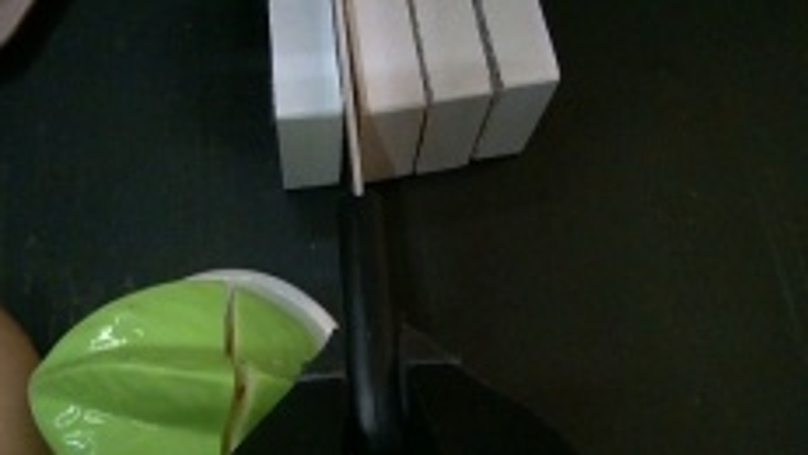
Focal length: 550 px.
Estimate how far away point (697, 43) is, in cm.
23.1
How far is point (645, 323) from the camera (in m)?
0.197
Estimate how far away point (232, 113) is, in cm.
21.0
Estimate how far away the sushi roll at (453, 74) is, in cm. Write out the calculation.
Actual size ≈ 1.9 cm
Edges: (424, 75), (487, 73)
Apparent size = √((487 - 424)² + (75 - 73)²) = 63 px
Distance from the camera = focal length · actual size / apparent size = 550 · 1.9 / 63 = 16.6 cm
